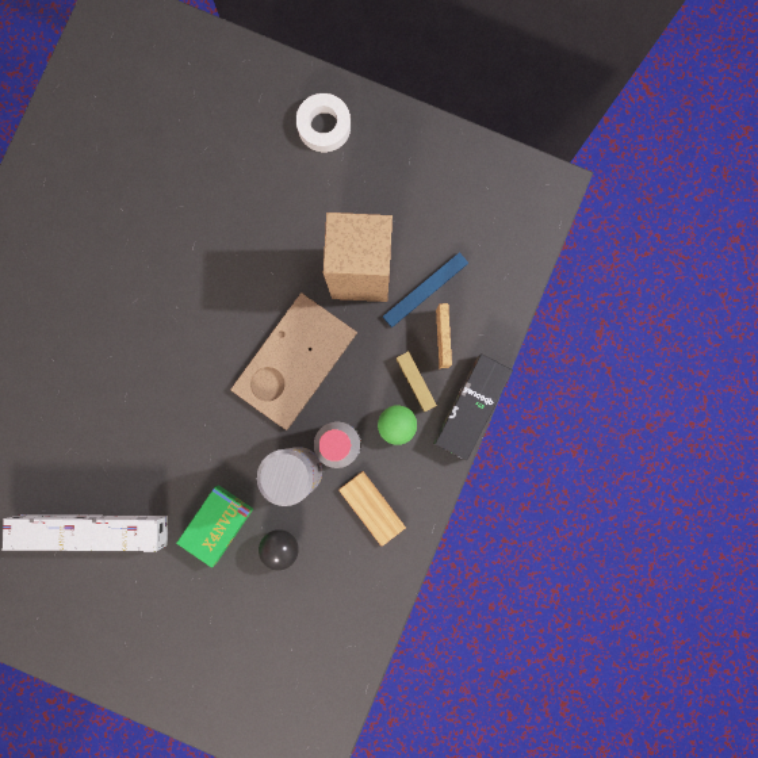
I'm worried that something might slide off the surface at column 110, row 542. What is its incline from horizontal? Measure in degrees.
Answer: 0°
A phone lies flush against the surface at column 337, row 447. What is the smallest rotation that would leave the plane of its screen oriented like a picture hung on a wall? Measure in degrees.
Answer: 90°
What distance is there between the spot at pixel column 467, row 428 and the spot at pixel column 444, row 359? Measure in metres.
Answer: 0.079 m
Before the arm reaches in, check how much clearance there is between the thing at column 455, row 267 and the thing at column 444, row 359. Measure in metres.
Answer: 0.017 m
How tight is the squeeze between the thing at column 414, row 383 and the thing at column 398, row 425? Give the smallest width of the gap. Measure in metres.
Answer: 0.012 m
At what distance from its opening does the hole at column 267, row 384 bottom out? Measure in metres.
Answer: 0.010 m
